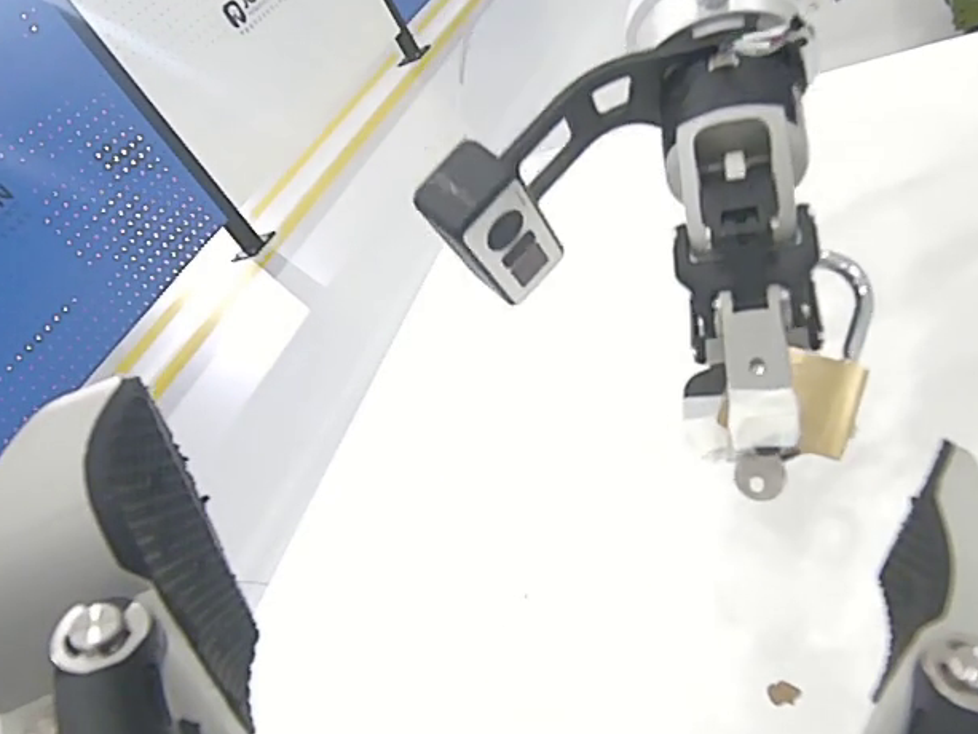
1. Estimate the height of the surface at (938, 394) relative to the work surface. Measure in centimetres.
Approx. 0.0 cm
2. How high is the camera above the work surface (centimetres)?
Approx. 33.3 cm
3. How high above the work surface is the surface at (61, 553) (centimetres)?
Approx. 29.0 cm
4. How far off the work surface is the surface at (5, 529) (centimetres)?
Approx. 29.4 cm
